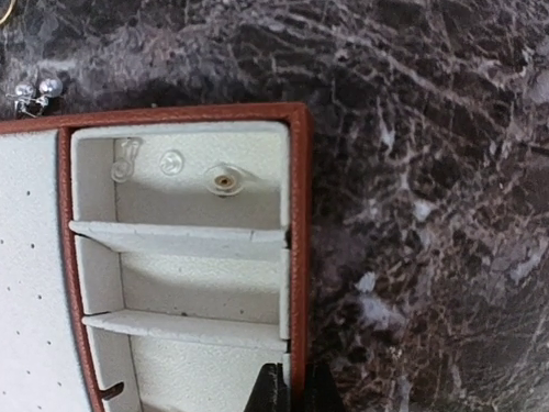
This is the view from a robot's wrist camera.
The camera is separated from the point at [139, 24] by 3.9 inches.
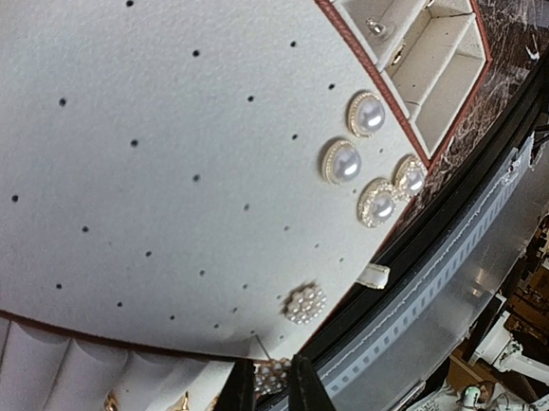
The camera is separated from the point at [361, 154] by 3.3 inches.
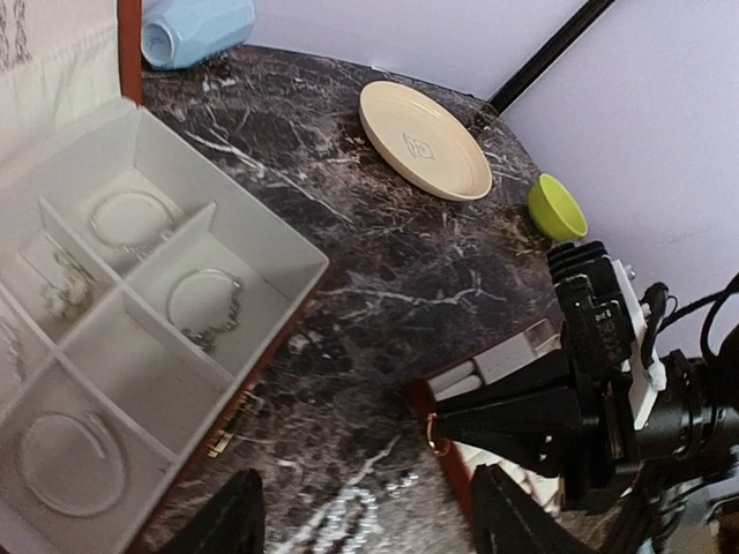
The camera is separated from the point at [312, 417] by 9.7 inches.
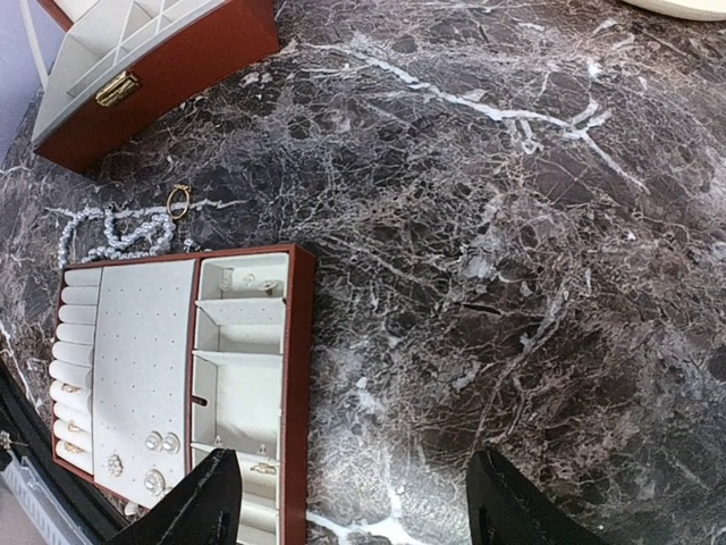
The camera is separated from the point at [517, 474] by 3.0 inches.
